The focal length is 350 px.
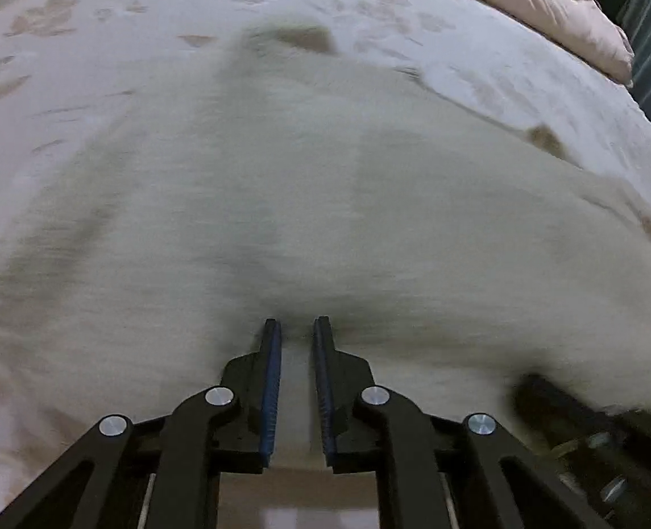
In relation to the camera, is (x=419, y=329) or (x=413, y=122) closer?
(x=419, y=329)

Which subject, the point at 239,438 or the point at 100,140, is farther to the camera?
the point at 100,140

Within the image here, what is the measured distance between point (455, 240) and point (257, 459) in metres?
0.144

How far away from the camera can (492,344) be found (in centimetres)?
15.2

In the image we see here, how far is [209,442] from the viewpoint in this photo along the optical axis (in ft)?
0.213

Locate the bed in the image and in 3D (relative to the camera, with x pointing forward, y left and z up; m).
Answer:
(29, 57), at (0.166, 0.235, 0.163)

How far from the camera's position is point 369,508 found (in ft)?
0.367

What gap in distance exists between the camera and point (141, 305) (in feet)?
0.402

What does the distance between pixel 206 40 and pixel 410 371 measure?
0.265 metres

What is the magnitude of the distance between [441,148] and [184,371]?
0.189m

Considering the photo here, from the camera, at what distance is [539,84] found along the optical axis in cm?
41.2

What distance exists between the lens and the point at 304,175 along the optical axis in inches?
6.67

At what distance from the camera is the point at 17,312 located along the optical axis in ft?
0.335

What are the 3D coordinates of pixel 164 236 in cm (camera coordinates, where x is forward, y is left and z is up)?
(13.8, 6.8, 1.1)

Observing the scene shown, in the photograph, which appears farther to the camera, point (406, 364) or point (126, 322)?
point (406, 364)

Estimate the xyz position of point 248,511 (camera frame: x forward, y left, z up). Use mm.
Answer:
(101, 25, -89)

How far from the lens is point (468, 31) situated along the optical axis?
1.408ft

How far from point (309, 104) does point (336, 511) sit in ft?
0.690
